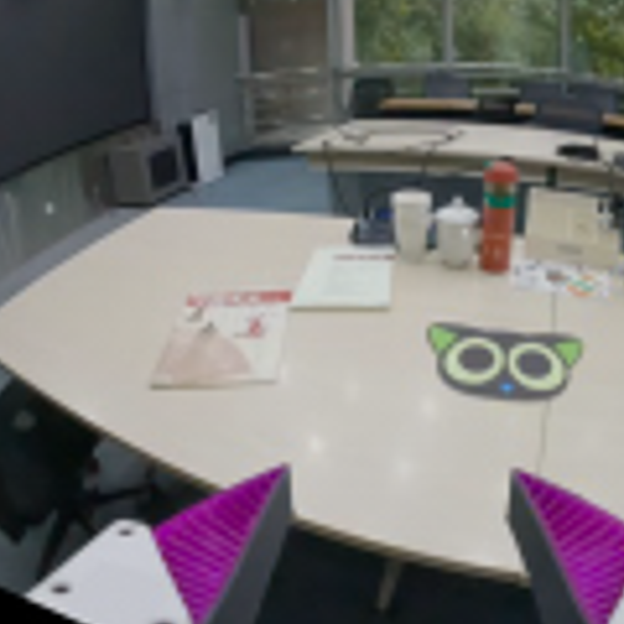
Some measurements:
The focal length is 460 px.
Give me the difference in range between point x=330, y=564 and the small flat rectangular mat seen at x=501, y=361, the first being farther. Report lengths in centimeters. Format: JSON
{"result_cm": 47.1}
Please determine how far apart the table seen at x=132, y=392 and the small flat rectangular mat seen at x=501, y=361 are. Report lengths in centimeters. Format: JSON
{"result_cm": 57.5}
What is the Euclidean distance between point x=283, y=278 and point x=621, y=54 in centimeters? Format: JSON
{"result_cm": 533.7}
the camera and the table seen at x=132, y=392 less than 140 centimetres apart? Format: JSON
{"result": true}
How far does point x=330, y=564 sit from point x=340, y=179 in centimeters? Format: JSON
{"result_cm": 199.2}
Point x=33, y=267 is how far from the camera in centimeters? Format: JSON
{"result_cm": 345.8}
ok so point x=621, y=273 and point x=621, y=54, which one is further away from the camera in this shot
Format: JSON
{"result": "point x=621, y=54"}
